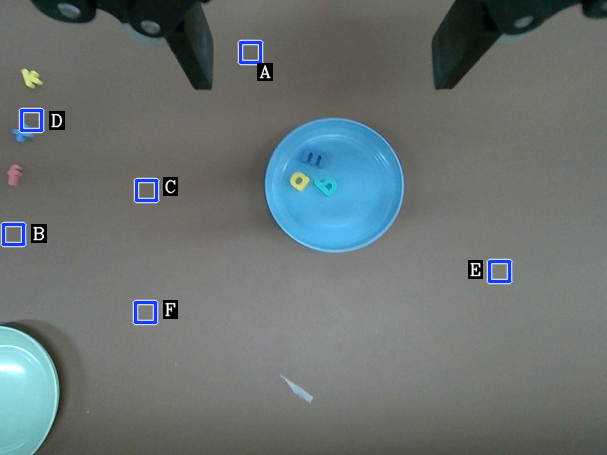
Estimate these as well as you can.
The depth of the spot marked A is 0.595 m.
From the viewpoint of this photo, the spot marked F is 0.537 m away.
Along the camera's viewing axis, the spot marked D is 0.588 m out.
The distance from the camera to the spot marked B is 0.559 m.
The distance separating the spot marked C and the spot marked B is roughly 0.215 m.
